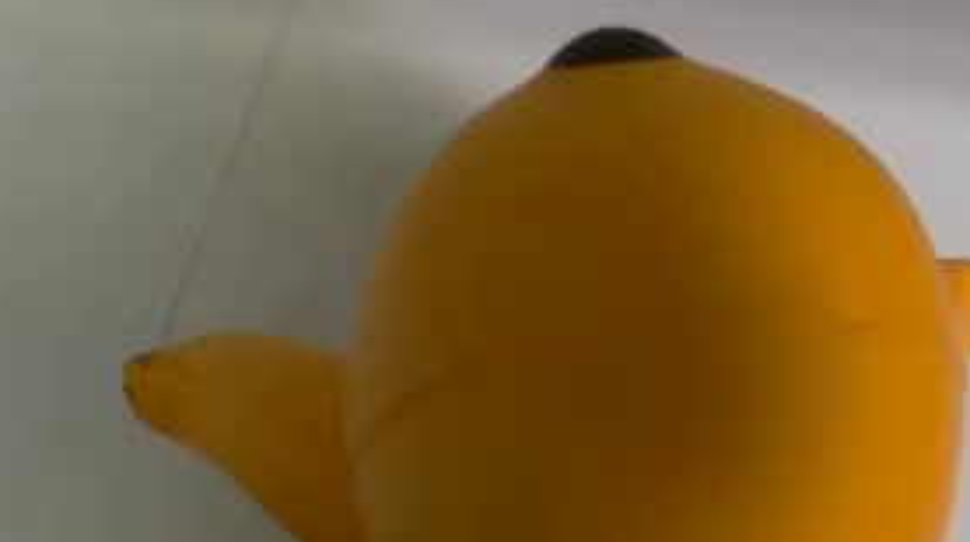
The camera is 19.0 centimeters above the shelf.
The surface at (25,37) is 0.0 centimeters above the shelf.
